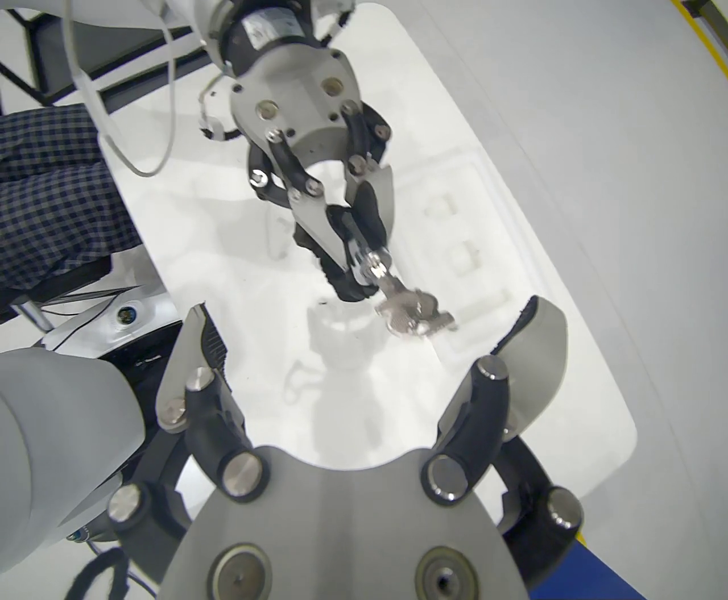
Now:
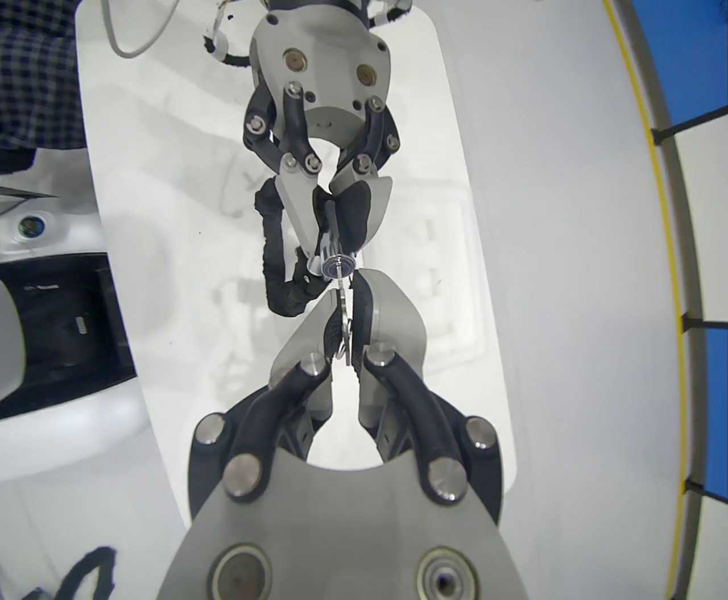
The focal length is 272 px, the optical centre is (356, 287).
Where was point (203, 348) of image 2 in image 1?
[276, 376]
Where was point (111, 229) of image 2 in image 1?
[178, 300]
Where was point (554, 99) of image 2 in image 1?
[558, 14]
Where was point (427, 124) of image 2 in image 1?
[413, 104]
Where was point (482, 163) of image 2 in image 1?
[501, 112]
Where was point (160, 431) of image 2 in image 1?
hidden
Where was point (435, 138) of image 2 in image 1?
[427, 113]
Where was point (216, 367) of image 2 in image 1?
[291, 391]
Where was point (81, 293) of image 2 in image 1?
hidden
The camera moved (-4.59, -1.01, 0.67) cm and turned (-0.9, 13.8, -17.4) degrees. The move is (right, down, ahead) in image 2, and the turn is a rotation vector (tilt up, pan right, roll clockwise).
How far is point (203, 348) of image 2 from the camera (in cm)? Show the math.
Same point in image 1: (276, 376)
Lens distortion: small
Corrected for the turn = (276, 376) rotated by (0.9, -13.8, 17.4) degrees = (173, 340)
Parallax in x = 173 − 203 = -30 px
Pixels from centre = 173 − 356 = -183 px
Depth = (focal length × move right − pixels from centre × move ahead) ÷ parallax = (272 × (-4.59) − (-183) × 0.67) ÷ (-30) = (-1248.48 − (-122.61)) ÷ (-30) = -1125.87 ÷ (-30) = 37.5 cm
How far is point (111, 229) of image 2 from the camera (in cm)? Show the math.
Same point in image 1: (178, 300)
Lens distortion: too large to triangulate
Depth ≈ 34.3 cm
